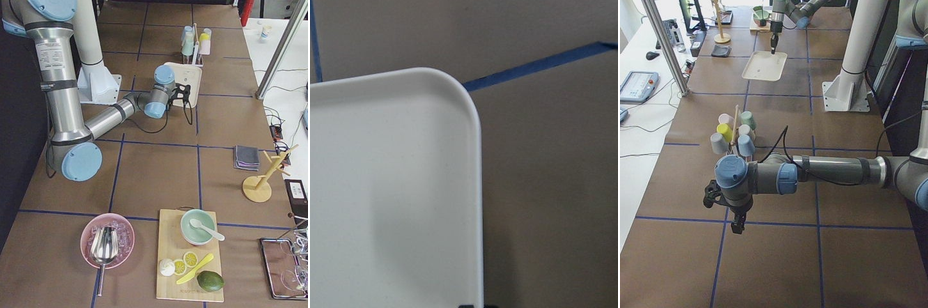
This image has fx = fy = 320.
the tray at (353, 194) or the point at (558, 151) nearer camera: the tray at (353, 194)
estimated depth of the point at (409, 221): 19.4 cm
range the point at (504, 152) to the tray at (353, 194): 13.9 cm
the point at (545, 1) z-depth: 27.9 cm
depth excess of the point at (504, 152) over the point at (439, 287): 10.1 cm
